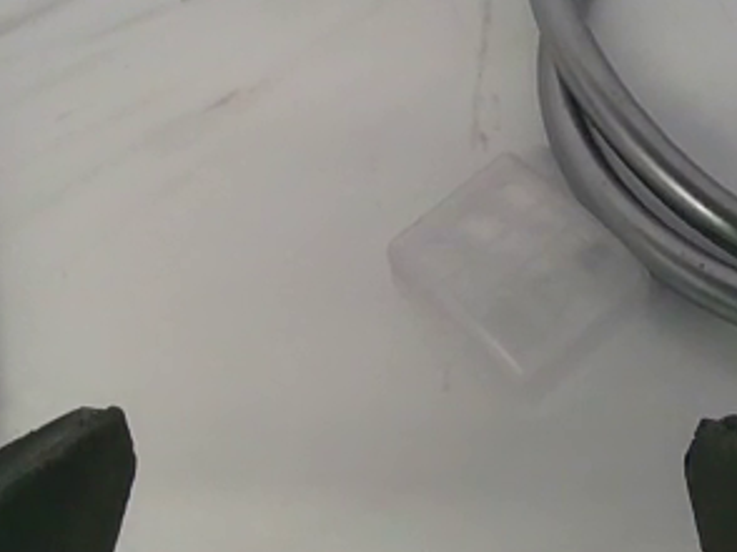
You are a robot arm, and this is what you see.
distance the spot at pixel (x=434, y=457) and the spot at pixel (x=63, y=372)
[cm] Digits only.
11.5

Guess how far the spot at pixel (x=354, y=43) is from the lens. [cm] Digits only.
33.6

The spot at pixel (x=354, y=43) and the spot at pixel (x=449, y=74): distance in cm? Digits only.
3.6

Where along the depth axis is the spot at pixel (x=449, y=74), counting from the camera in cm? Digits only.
32.3

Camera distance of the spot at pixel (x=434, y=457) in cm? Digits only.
26.3

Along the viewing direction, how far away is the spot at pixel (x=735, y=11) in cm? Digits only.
31.4

